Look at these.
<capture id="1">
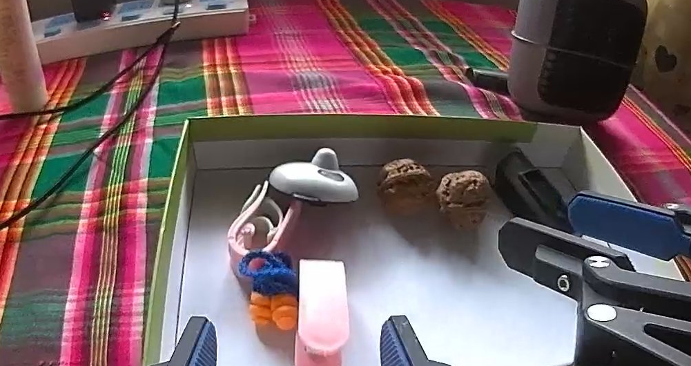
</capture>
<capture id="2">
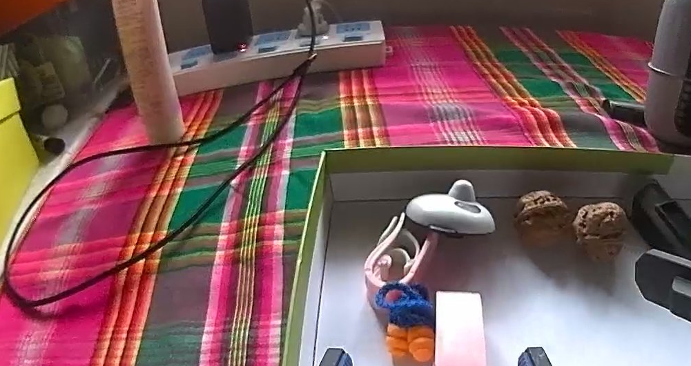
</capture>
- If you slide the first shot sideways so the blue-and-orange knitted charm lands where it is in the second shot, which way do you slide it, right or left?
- right
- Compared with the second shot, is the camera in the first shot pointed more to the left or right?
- right
